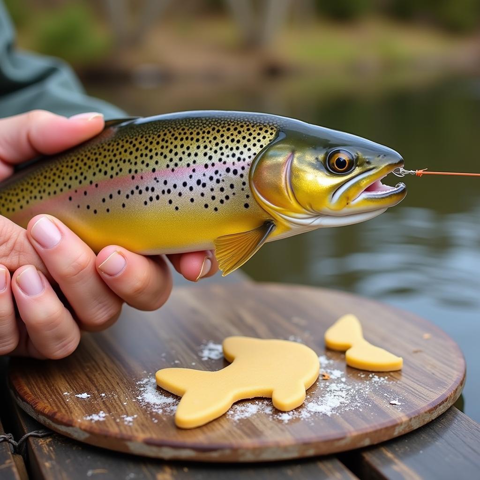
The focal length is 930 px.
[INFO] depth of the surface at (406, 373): 47.6 cm
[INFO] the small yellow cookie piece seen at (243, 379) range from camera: 45.3 cm
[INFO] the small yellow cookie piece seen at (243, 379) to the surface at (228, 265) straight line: 5.7 cm
